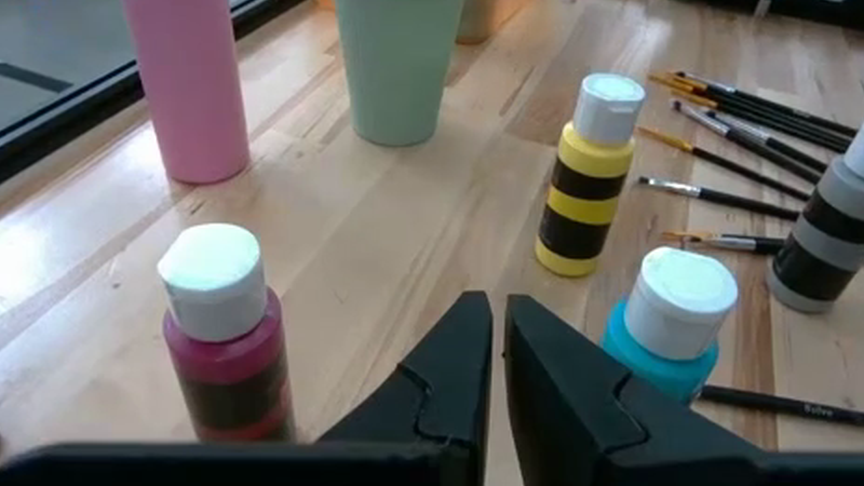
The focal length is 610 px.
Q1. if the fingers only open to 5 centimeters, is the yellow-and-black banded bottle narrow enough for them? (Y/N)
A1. Y

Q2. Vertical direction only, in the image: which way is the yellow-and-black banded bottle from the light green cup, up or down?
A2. down

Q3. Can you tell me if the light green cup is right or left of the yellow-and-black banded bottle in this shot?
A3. left

